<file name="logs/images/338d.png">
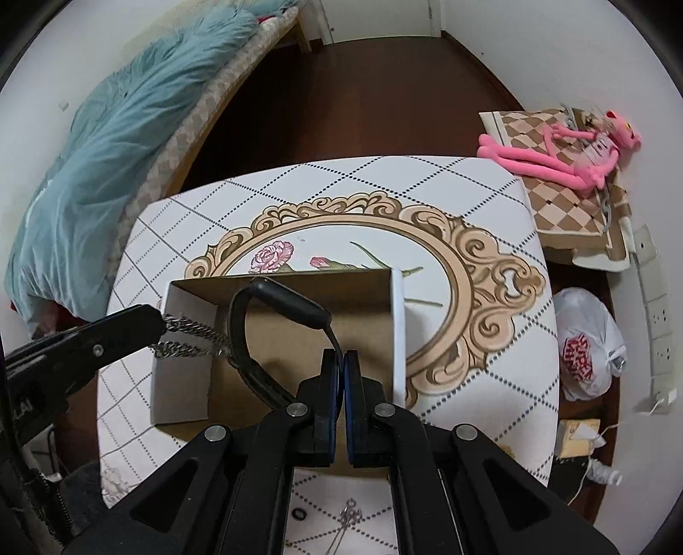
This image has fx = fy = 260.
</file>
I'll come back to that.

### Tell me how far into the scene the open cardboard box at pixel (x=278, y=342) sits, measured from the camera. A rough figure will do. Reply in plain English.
I'd say 9in.

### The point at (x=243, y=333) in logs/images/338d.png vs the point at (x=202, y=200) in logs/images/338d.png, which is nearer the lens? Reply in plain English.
That would be the point at (x=243, y=333) in logs/images/338d.png.

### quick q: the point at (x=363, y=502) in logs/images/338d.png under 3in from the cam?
Nope.

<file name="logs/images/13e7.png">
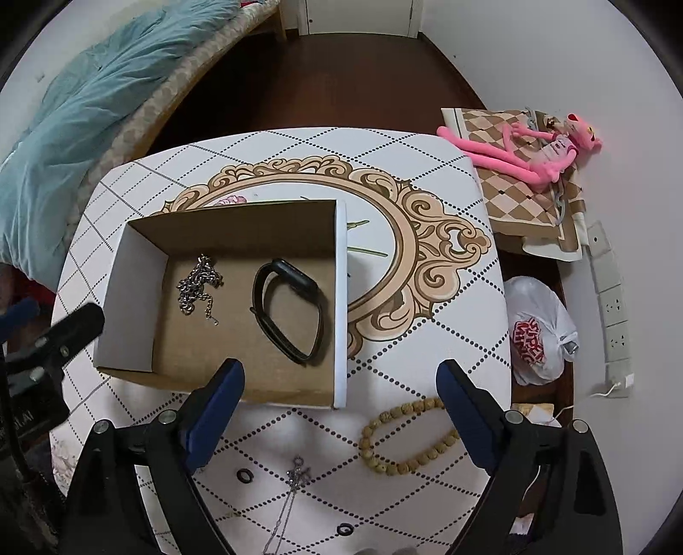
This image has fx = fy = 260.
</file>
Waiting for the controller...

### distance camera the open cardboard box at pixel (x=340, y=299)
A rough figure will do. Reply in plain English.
Close to 5in.

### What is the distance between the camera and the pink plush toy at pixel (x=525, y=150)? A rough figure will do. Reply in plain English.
It's roughly 21in from the lens.

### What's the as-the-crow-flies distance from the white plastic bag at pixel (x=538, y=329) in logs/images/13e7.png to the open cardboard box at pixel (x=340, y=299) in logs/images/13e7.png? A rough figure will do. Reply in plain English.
Just about 22in.

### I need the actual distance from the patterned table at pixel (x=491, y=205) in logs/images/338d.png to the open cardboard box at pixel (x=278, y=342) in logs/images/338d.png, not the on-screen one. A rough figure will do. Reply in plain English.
roughly 9in

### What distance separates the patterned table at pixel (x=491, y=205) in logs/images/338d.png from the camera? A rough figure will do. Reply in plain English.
That's 9in.

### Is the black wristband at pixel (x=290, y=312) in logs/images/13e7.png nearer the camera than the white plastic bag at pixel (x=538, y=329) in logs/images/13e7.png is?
Yep.

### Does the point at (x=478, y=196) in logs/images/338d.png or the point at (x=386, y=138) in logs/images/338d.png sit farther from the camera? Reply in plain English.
The point at (x=386, y=138) in logs/images/338d.png sits farther back.

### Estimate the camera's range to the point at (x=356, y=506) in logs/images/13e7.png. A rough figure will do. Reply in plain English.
It's 6in away.

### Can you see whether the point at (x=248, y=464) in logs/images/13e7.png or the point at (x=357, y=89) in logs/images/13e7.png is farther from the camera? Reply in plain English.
The point at (x=357, y=89) in logs/images/13e7.png is the more distant one.

